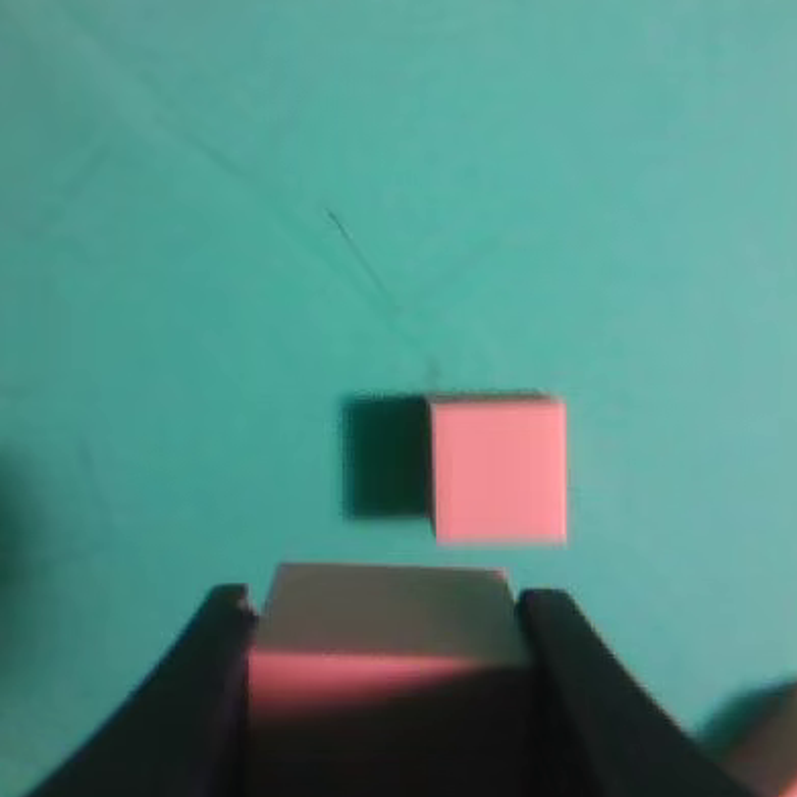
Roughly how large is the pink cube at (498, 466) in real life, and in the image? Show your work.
Actual span: about 3.3 cm
Endpoints: (498, 396), (498, 541)
Span in pixels = 541 - 396 = 145 px
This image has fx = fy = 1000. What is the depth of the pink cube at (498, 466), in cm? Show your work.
Distance from the camera = focal length * actual span / span in pixels = 1000 * 3.3 / 145 = 22.8 cm
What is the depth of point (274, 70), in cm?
25.6
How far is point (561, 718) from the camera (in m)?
0.090
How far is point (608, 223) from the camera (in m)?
0.262
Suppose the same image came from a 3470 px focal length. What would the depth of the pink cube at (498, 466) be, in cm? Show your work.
Distance from the camera = focal length * actual span / span in pixels = 3470 * 3.3 / 145 = 79.0 cm
